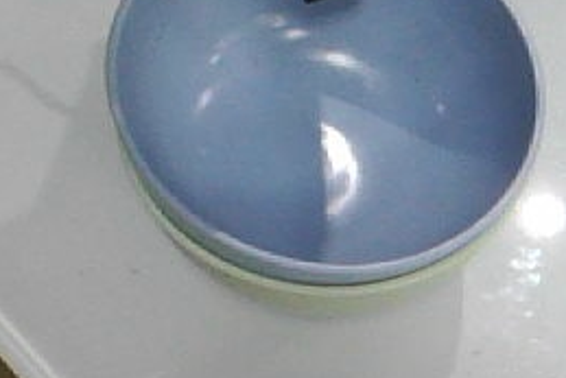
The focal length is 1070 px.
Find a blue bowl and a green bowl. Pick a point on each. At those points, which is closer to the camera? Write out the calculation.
Blue bowl: at (320, 90), depth: about 38.8 cm
Green bowl: at (366, 289), depth: about 31.9 cm
Compare the depths: 31.9 < 38.8
Closer to the camera: green bowl
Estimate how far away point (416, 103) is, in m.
0.38
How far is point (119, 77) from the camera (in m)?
0.33
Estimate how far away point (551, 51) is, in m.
0.43
